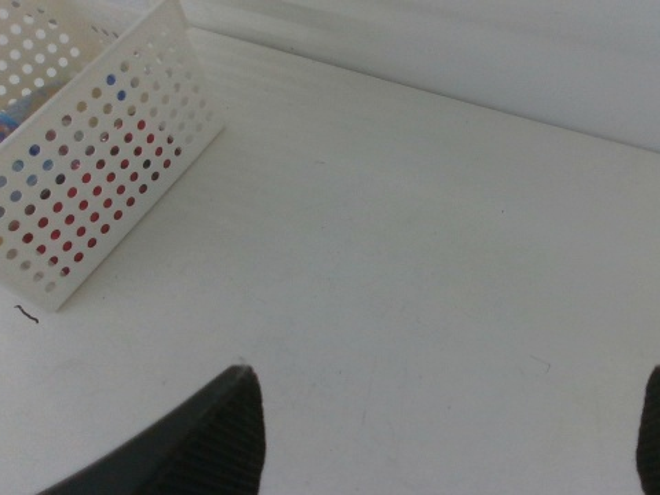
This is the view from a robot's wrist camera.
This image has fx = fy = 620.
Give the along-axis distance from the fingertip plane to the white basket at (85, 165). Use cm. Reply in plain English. For the fingertips to be even with the white basket at (85, 165), the arm must advance 36.1 cm.
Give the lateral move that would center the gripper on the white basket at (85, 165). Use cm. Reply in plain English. The lateral move that lines the hand up with the white basket at (85, 165) is 25.8 cm left.
